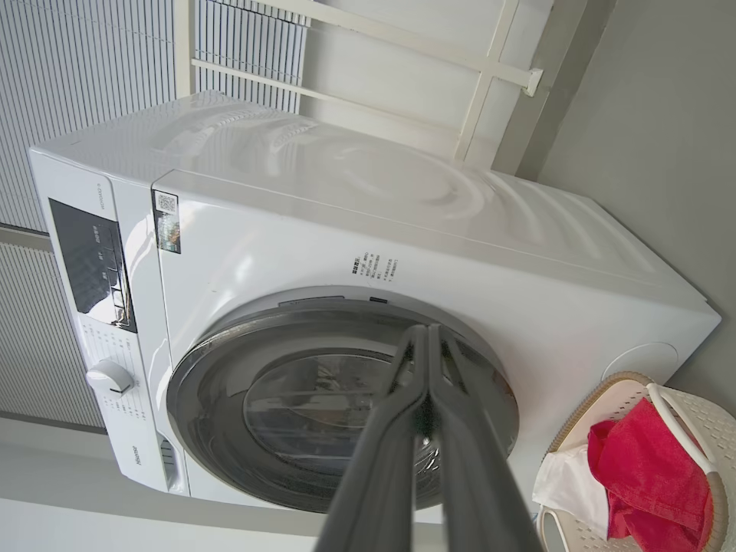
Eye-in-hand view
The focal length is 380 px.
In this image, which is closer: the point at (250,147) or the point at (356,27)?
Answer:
the point at (250,147)
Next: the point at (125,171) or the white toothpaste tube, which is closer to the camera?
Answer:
not in this picture
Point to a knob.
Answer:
(108,376)
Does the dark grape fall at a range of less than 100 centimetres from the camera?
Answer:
not in this picture
